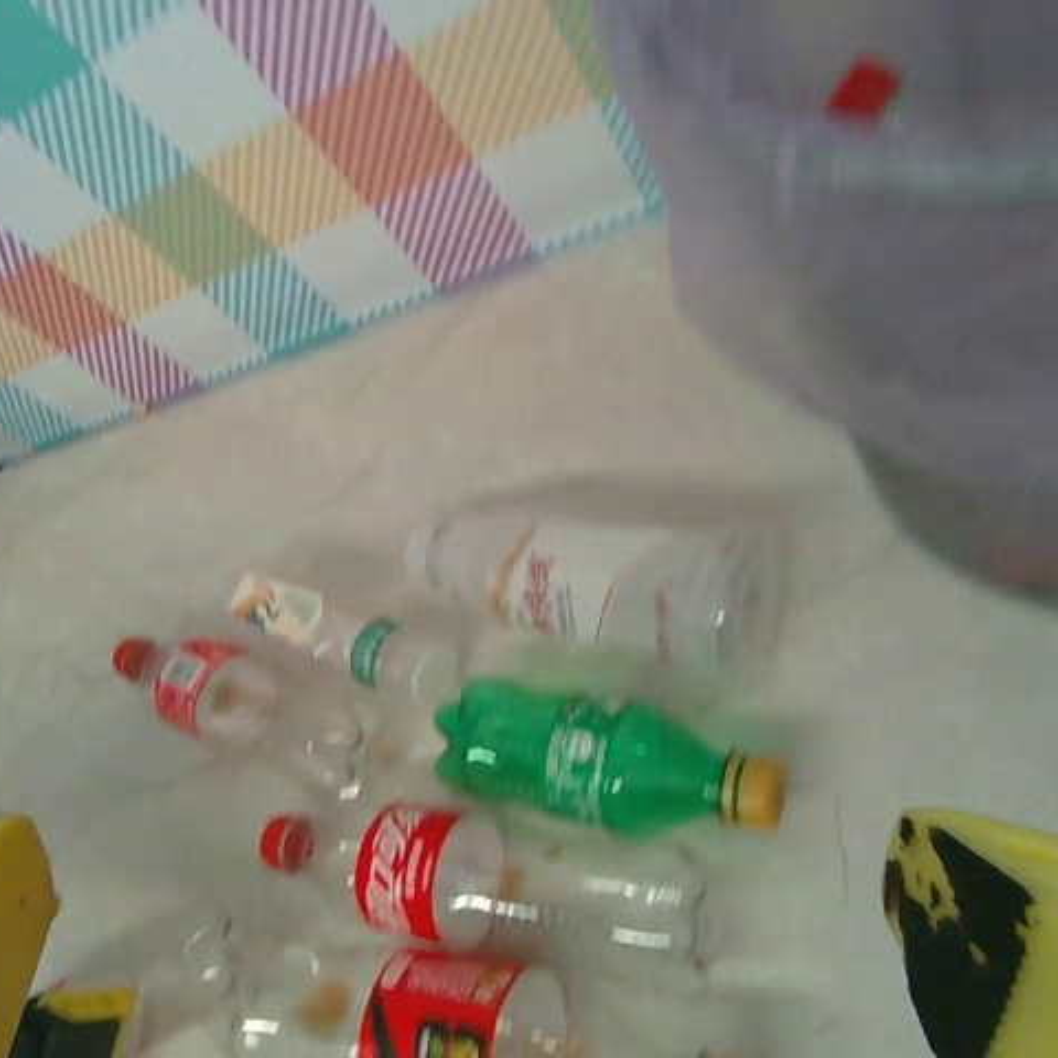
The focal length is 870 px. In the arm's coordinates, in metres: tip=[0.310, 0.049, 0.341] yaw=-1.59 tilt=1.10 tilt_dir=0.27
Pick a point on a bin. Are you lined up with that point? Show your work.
Bin: pixel (902, 267)
Going straight down, the gripper lands at: (872, 1012)
Gap right in the picture ≈ 0.068 m
Gap up in the picture ≈ 0.117 m
Picture right, in the arm's axes = (cos(yaw), sin(yaw)) = (cos(-1.59), sin(-1.59)) = (-0.019, -1.000)
Picture up, in the arm's axes = (-sin(yaw), cos(yaw)) = (1.000, -0.019)
Move = gap right × picture right + gap up × picture up = 0.068 × (-0.019, -1.000) + 0.117 × (1.000, -0.019) = (0.116, -0.070) m
Target = tip + move = (0.310, 0.049) + (0.116, -0.070) = (0.426, -0.021) m
Distance to move = √(0.116² + (-0.070)²) = 0.135 m
Lined up (within 0.02 m)? 0.135 ≥ 0.02, so no
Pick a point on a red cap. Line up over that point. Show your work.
Red cap: pixel (858, 89)
Going straight down, the gripper lands at: (872, 1012)
Gap right in the picture ≈ 0.090 m
Gap up in the picture ≈ 0.294 m
Picture right, in the arm's axes = (cos(yaw), sin(yaw)) = (cos(-1.59), sin(-1.59)) = (-0.019, -1.000)
Picture up, in the arm's axes = (-sin(yaw), cos(yaw)) = (1.000, -0.019)
Move = gap right × picture right + gap up × picture up = 0.090 × (-0.019, -1.000) + 0.294 × (1.000, -0.019) = (0.292, -0.096) m
Target = tip + move = (0.310, 0.049) + (0.292, -0.096) = (0.602, -0.047) m
Distance to move = √(0.292² + (-0.096)²) = 0.307 m
Lined up before moving (within 0.02 m)? 0.307 ≥ 0.02, so no
